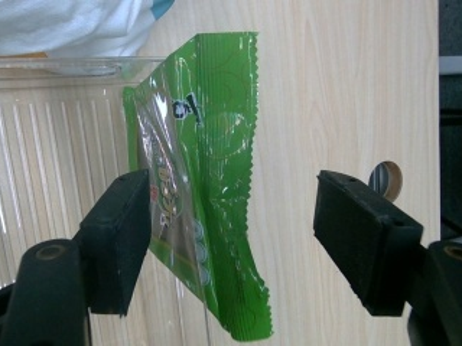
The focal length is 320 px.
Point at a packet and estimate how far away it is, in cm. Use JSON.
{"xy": [189, 107], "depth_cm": 11.4}
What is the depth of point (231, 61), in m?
0.109
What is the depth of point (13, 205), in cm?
22.3
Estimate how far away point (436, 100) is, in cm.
34.8
